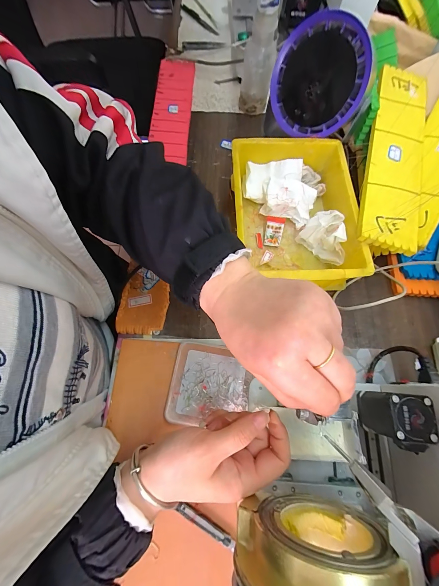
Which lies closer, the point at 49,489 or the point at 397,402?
the point at 49,489

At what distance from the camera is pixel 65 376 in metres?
0.216

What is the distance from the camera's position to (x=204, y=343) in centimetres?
35.1

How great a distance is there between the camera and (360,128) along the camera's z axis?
421 mm

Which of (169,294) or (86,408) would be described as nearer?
(86,408)

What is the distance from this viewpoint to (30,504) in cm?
16.8

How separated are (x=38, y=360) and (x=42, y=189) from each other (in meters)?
0.128

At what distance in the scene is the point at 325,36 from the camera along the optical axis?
14.11 inches

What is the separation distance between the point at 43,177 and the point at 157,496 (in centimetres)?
26.0

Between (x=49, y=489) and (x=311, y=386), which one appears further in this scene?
(x=49, y=489)

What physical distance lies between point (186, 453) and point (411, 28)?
0.893m

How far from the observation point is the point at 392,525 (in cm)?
14.5

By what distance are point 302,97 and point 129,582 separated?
2.317 feet

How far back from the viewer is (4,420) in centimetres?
16.9

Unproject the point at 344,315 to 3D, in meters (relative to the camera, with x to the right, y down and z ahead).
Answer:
(0.192, 0.036, 0.370)

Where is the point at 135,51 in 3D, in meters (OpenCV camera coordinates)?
(-0.330, -0.945, 0.975)

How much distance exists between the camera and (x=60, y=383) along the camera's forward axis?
0.687ft

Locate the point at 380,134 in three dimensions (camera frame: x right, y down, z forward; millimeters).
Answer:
(252, -247, 383)

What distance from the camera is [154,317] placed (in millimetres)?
351

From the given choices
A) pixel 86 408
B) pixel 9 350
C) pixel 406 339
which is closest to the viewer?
pixel 9 350

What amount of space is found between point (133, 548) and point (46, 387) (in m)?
0.146

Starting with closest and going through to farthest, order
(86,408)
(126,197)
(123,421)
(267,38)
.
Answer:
(126,197) → (86,408) → (123,421) → (267,38)

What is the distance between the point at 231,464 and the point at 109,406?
19.8 cm
